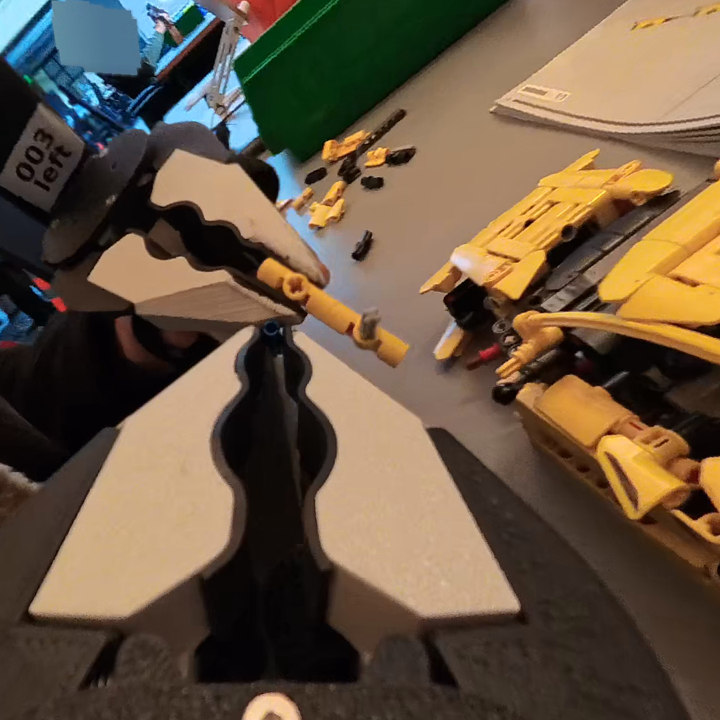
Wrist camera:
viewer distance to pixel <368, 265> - 0.35 m
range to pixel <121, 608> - 0.06 m
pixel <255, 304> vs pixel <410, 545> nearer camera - Pixel <410, 545>
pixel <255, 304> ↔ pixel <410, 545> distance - 0.09 m
